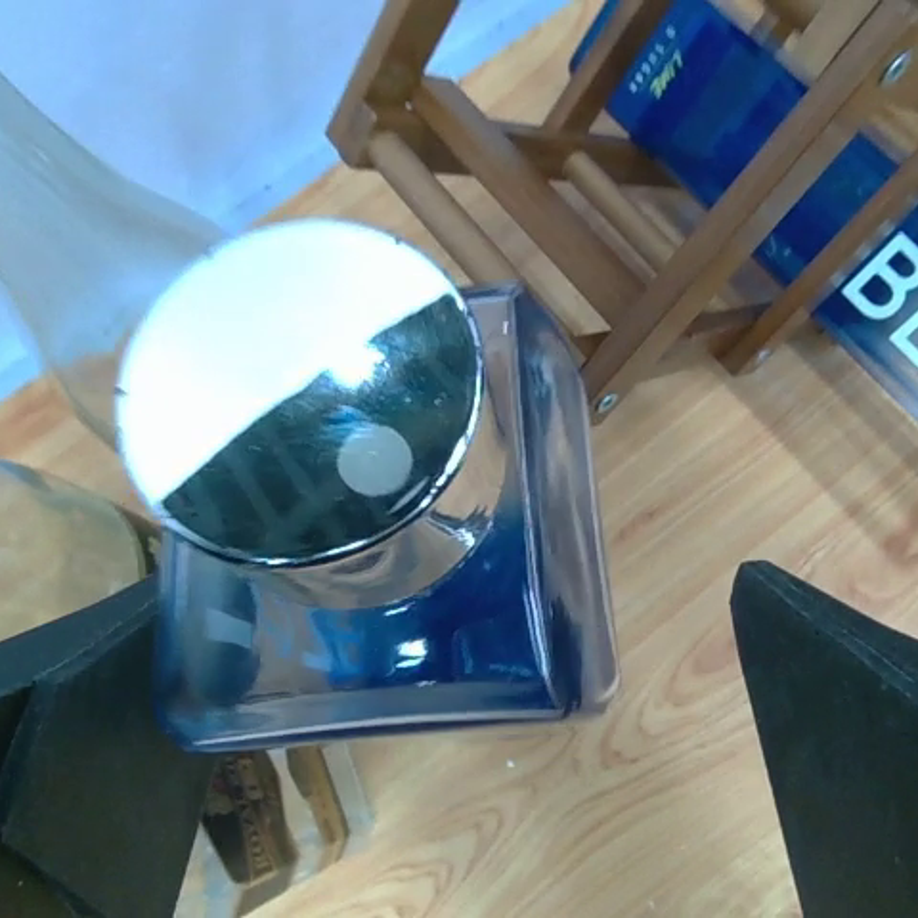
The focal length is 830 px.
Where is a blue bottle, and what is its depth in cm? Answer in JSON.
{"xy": [354, 415], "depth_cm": 7.8}
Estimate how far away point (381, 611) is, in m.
0.10
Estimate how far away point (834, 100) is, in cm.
17.3
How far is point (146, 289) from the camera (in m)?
0.22
